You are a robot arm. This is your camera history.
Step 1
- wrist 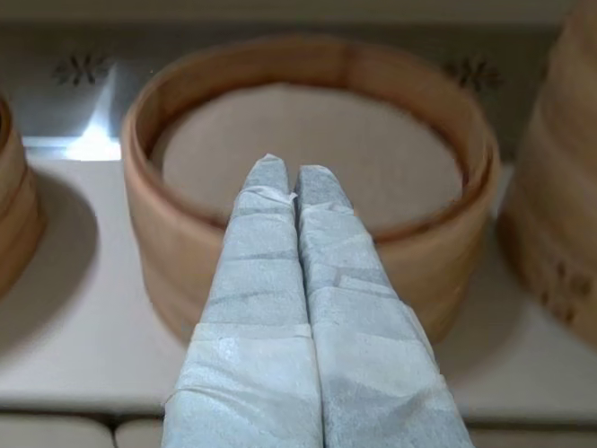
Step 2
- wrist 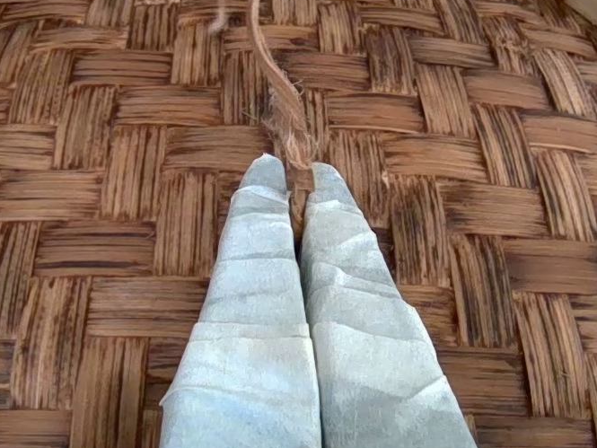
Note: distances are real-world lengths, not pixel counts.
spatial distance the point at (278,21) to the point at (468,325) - 10 centimeters
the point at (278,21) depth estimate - 18 centimeters
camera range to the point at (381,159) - 16 centimeters
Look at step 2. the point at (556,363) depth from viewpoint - 14 centimeters
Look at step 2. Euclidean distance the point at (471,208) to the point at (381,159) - 3 centimeters
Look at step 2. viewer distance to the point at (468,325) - 14 centimeters
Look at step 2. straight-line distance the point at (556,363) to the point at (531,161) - 6 centimeters
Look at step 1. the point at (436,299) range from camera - 39 centimeters
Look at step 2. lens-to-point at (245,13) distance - 18 centimeters
